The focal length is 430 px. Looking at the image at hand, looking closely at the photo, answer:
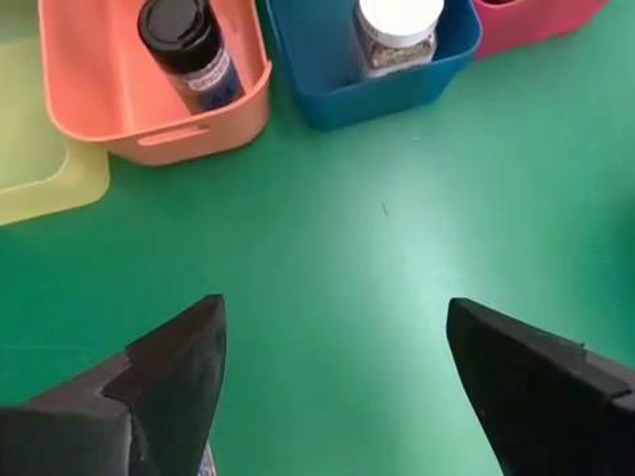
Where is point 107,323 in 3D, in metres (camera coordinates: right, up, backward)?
(-0.157, -0.064, -0.313)

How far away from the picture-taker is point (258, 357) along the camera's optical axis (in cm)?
30.3

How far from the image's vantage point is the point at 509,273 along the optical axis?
307 mm

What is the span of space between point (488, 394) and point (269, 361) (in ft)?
0.756

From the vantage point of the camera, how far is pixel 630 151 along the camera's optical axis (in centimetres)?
32.1

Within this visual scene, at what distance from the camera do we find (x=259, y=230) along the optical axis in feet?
1.057

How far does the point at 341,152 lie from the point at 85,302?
0.226 metres

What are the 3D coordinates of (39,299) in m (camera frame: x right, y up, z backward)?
(-0.215, -0.048, -0.319)

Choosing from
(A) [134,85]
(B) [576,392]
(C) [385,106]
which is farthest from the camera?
(A) [134,85]

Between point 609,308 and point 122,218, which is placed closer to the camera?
point 609,308

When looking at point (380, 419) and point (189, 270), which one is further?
point (189, 270)

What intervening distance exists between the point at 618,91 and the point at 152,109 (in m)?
0.360

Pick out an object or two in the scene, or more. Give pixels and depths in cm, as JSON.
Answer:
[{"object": "dark-lidded jar", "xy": [181, 48], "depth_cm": 23.3}, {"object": "orange tray", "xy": [109, 107], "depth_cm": 32.6}, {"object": "blue tray", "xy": [320, 81], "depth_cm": 34.5}]

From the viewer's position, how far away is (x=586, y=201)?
0.315m

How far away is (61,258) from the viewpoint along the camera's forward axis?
12.78 inches

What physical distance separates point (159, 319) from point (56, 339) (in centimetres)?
8.1

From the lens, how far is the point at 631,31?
0.340m

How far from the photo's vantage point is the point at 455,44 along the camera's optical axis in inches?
11.65
